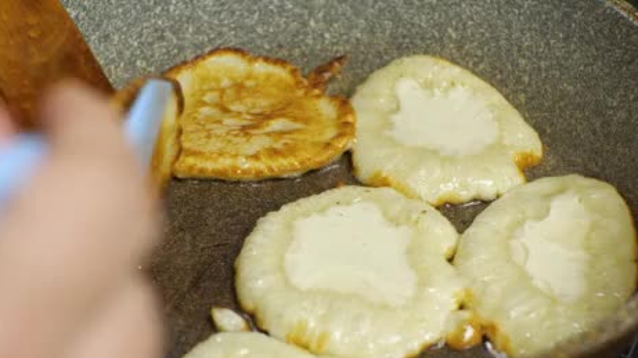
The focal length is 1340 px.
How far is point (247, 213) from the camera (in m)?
0.56
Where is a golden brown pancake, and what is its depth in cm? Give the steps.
Pixel: (258, 118)
Edge pixels: (183, 114), (353, 123)
Size in pixels = √((353 − 183)² + (123 − 114)²) = 170 px
Physical size ≈ 7.5 cm
Distance = focal length × physical size ÷ size in pixels = 1340 × 7.5 ÷ 170 = 59.1 cm
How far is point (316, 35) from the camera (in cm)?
64.3
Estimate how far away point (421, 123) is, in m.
0.59
